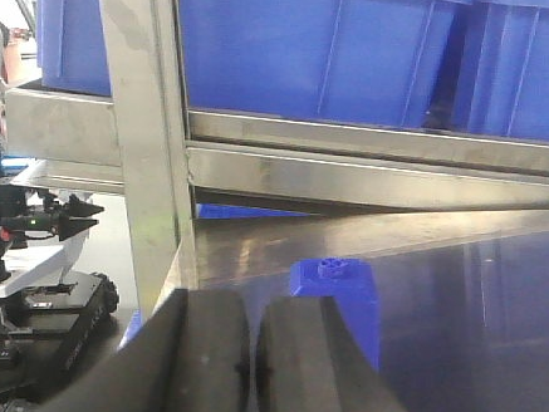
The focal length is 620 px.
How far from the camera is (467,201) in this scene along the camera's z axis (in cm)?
62.2

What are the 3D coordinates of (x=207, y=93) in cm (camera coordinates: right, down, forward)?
(-7.3, -12.4, 67.7)

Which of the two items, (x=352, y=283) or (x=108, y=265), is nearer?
(x=352, y=283)

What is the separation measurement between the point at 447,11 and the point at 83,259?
71.29 inches

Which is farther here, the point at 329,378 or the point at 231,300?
the point at 231,300

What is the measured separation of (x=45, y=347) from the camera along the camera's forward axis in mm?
1607

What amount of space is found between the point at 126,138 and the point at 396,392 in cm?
34.3

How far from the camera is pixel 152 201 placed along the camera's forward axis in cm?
59.6

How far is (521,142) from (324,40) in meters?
0.23

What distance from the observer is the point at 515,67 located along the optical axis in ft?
2.12

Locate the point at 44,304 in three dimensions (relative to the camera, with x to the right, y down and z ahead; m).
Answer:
(-0.674, 0.289, 1.800)

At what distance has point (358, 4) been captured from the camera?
66.6 centimetres

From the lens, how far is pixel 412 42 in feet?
2.25

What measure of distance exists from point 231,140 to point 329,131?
0.10 meters

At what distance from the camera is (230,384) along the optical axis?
86 millimetres

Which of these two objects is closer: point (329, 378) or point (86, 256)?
point (329, 378)

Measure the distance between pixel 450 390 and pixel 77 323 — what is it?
1.53 metres

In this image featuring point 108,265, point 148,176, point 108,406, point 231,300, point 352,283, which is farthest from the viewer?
point 108,265

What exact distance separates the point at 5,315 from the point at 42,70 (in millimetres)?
1196

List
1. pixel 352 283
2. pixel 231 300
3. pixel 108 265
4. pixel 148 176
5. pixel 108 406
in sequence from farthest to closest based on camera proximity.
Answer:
pixel 108 265 > pixel 148 176 > pixel 352 283 > pixel 231 300 > pixel 108 406

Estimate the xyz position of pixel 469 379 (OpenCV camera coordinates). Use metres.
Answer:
(0.114, 0.102, 0.378)

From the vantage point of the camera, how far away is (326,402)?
0.08 meters

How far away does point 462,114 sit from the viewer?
705 mm
